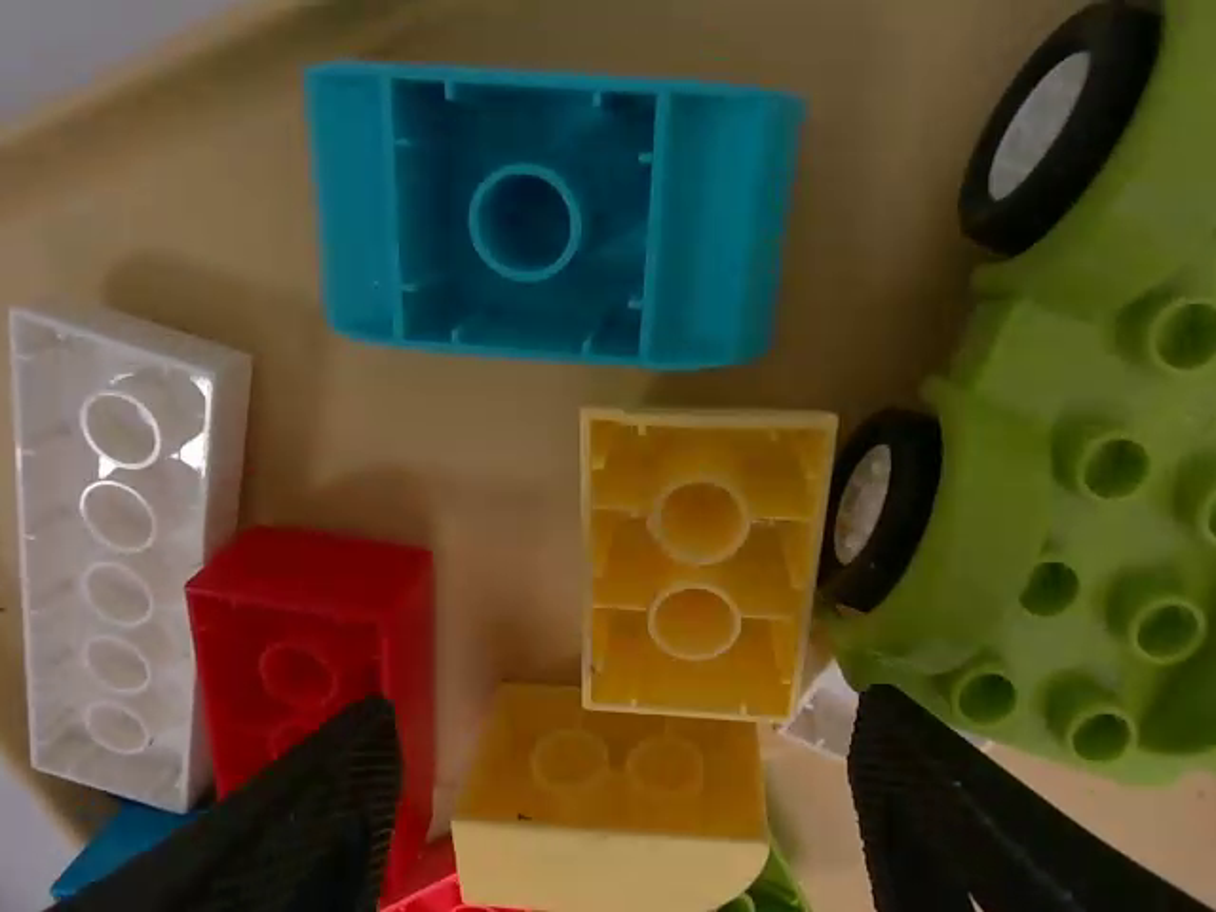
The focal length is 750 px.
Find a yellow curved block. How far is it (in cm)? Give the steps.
Location: (612, 808)
Opposite edges: (464, 789), (767, 819)
Size in pixels = sqrt((767 - 464)^2 + (819 - 789)^2) = 304 px
True size: about 4.8 cm
Distance = focal length * true size / size in pixels = 750 * 4.8 / 304 = 11.8 cm
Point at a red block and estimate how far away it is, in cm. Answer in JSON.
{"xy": [314, 656], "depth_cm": 11.5}
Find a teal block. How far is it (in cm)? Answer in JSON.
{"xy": [553, 213], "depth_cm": 9.2}
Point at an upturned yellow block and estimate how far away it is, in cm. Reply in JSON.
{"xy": [694, 567], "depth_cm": 10.5}
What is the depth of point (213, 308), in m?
0.117
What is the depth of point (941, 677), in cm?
9.6
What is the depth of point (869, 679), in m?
0.099
